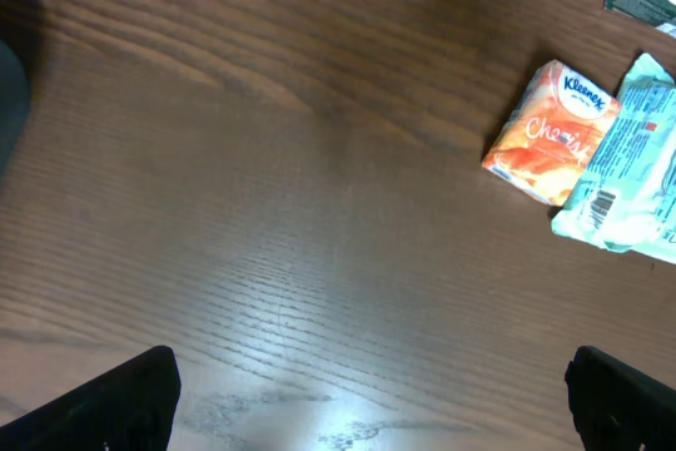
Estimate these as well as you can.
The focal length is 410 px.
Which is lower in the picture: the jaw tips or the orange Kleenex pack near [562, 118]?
The jaw tips are lower in the picture.
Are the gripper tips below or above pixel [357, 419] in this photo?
In the photo, the gripper tips are above pixel [357, 419].
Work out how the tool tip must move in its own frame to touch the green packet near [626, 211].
In the end effector's own frame, reaching the green packet near [626, 211] takes a move of 15.9 centimeters right, 2.8 centimeters down and 15.6 centimeters forward.
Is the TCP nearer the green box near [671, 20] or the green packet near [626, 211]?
Of the green box near [671, 20] and the green packet near [626, 211], the manipulator's fingertips sit nearer to the green packet.
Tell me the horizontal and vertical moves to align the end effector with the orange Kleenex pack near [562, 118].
Centering the claw on the orange Kleenex pack near [562, 118] means moving it 11.5 centimeters right and 2.4 centimeters up.
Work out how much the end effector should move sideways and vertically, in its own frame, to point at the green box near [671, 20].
The alignment correction needed for the green box near [671, 20] in the tool frame is 19.2 centimeters right and 7.7 centimeters up.
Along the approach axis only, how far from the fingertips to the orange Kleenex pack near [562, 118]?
The remaining forward travel before the fingers are even with the orange Kleenex pack near [562, 118] is 17.3 centimeters.
